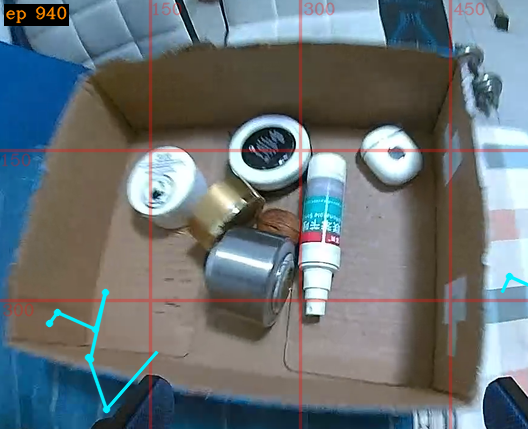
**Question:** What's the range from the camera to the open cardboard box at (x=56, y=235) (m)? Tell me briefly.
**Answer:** The camera is 0.306 metres from the open cardboard box at (x=56, y=235).

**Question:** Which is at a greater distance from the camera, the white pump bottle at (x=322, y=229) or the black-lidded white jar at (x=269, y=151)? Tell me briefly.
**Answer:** The black-lidded white jar is the more distant one.

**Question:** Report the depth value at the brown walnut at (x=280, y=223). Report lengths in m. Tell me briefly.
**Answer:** Its depth is about 0.314 metres.

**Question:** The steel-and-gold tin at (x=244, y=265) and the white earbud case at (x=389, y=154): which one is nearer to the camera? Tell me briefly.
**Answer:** The steel-and-gold tin.

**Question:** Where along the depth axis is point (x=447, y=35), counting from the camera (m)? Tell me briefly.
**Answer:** About 1.139 metres from the camera.

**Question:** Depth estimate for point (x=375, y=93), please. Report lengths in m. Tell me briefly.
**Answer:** Roughly 0.312 metres.

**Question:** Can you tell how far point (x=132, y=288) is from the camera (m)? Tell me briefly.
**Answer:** It's roughly 0.344 metres from the lens.

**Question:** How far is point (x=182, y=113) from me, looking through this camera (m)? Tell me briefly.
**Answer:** About 0.369 metres from the camera.

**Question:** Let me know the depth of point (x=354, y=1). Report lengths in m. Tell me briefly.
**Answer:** About 0.849 metres from the camera.

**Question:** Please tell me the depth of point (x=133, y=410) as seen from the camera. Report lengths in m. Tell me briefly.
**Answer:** It's 0.085 metres away.

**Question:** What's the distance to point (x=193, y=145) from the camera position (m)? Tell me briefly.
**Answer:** Approximately 0.392 metres.

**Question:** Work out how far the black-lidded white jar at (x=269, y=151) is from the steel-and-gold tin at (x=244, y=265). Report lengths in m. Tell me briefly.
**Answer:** I'd say 0.120 metres.

